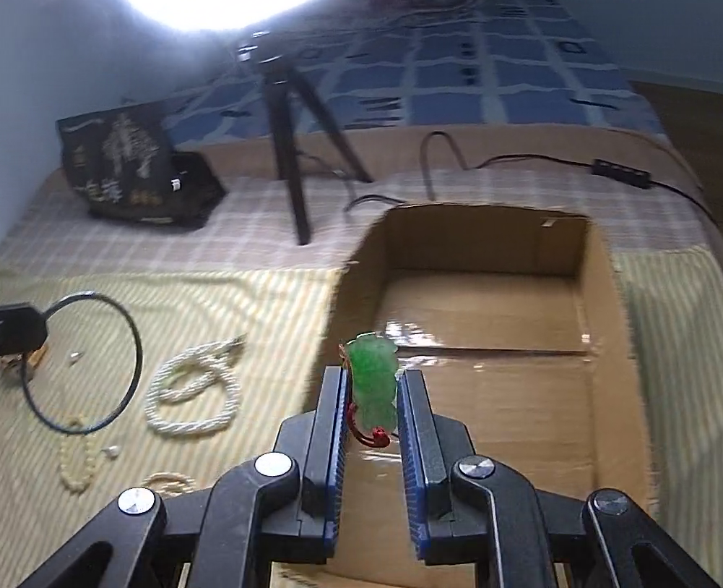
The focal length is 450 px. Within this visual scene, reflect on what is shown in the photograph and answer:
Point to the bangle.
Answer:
(135,332)

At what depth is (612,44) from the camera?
125.2 cm

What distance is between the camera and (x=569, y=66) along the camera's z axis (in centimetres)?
69.6

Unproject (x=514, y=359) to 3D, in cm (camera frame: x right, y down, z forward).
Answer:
(10.5, 4.6, 29.1)

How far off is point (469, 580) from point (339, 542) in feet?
0.25

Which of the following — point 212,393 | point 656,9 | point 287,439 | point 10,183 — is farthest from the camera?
point 656,9

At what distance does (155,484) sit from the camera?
270 mm

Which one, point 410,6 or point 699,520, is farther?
point 410,6

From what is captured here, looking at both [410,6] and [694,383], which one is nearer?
[694,383]

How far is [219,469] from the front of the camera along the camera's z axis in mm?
274

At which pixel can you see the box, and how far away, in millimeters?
(615, 339), 237 millimeters

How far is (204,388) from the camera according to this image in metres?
0.33

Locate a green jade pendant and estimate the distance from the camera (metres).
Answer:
(373,375), 0.126 metres

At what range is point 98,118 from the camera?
0.43 m

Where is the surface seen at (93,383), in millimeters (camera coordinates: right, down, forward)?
(-239, 84, 341)

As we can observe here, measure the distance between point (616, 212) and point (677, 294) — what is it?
119 mm

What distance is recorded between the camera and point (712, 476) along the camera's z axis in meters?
0.20

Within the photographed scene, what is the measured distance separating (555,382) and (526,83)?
1.883 ft

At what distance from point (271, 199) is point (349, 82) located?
38.7 cm

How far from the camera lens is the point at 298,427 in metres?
0.10
